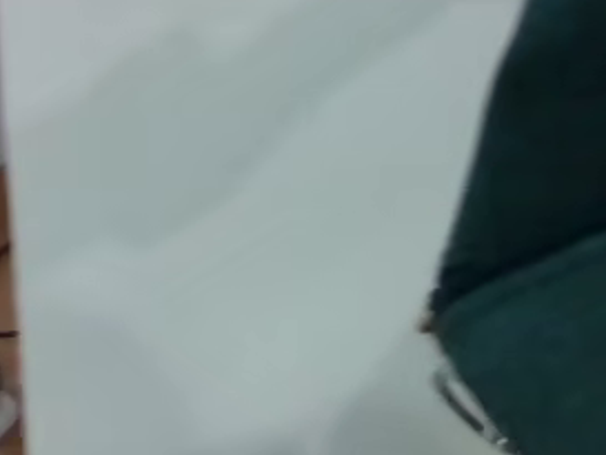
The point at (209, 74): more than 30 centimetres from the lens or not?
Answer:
Yes
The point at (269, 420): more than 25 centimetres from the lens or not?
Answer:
Yes
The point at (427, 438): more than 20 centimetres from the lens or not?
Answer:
Yes
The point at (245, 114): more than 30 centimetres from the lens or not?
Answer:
Yes
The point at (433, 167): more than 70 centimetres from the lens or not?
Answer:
No
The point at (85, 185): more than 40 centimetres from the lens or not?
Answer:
Yes
